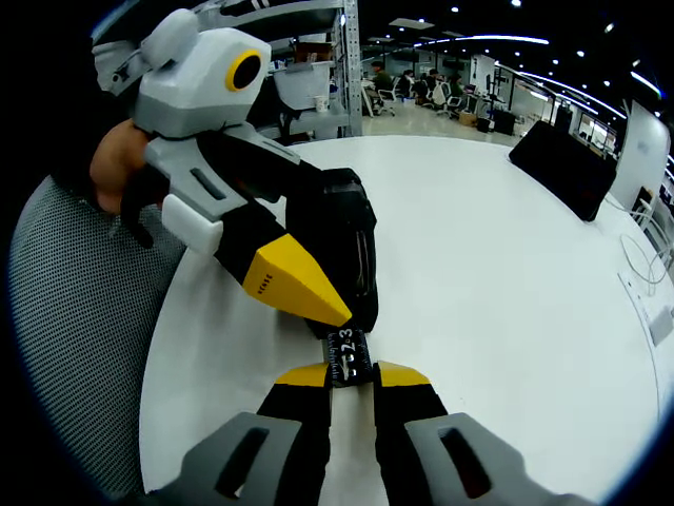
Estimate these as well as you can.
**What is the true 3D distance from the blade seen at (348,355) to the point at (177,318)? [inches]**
6.1 inches

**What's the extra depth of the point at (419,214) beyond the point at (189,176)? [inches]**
5.6 inches

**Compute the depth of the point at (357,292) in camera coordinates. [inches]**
4.5 inches

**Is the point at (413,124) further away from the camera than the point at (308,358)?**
Yes

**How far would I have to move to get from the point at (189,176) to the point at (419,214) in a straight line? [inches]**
8.2 inches

